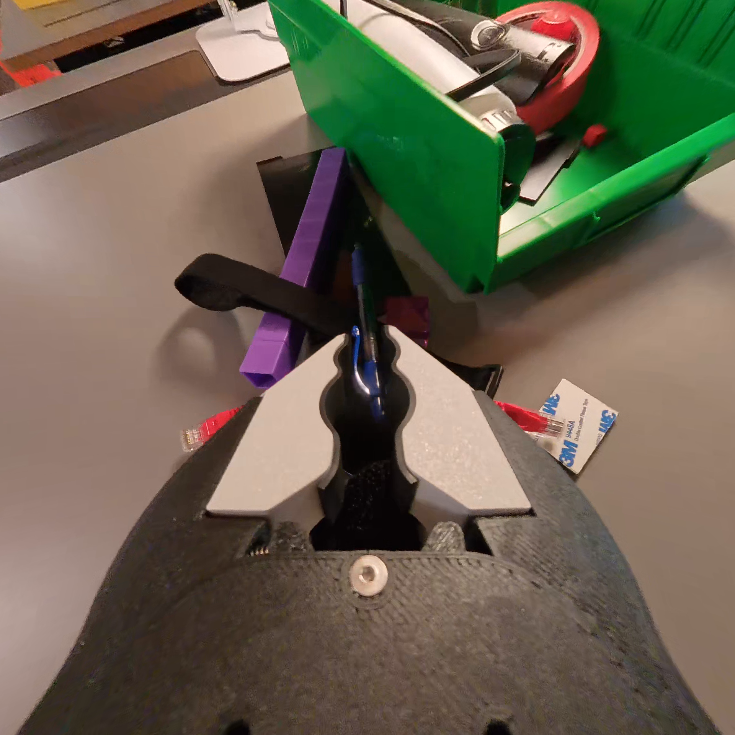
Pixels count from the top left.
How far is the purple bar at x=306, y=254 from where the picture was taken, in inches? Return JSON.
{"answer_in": 7.7}
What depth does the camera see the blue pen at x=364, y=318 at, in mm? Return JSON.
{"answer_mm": 150}
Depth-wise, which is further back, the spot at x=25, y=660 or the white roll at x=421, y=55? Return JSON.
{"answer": "white roll at x=421, y=55"}
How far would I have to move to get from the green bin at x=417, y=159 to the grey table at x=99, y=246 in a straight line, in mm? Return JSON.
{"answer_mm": 266}
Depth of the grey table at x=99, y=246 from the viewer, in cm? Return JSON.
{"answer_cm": 25.7}
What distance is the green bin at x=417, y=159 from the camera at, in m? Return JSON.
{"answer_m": 0.163}
